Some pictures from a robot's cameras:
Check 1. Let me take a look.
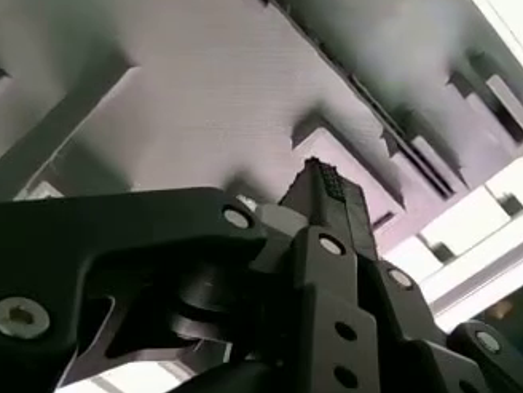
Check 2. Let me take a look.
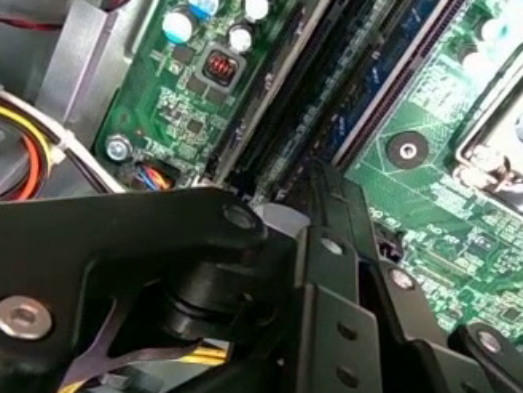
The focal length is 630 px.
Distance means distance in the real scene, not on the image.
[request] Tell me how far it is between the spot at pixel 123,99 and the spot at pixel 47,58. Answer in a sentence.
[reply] The distance is about 2.9 centimeters.
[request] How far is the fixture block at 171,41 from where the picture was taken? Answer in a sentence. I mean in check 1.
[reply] I'd say 26.3 centimeters.
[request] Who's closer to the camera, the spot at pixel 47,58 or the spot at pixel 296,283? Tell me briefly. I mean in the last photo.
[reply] The spot at pixel 296,283, it seems.
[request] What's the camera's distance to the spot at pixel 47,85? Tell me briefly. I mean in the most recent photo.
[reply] 19.1 centimeters from the camera.
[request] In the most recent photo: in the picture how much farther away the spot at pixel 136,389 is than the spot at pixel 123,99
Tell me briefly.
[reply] Roughly 6.9 centimeters farther from the camera.
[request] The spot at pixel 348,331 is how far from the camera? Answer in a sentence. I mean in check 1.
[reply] The depth is 9.7 centimeters.
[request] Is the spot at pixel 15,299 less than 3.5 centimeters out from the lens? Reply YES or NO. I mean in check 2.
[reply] NO
